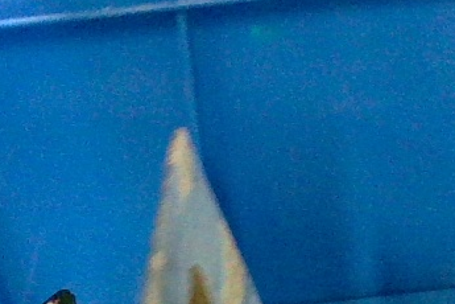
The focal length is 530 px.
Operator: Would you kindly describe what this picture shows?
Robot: A blurry, pale, pointed object rises from the bottom of the frame in front of a large blue surface with a ridge near the top and a vertical seam, with a small dark object at the lower left edge.
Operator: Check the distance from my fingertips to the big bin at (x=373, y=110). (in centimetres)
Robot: 12.5
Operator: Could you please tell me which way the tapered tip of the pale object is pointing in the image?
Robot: Pointing upward
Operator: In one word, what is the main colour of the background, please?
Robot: Blue
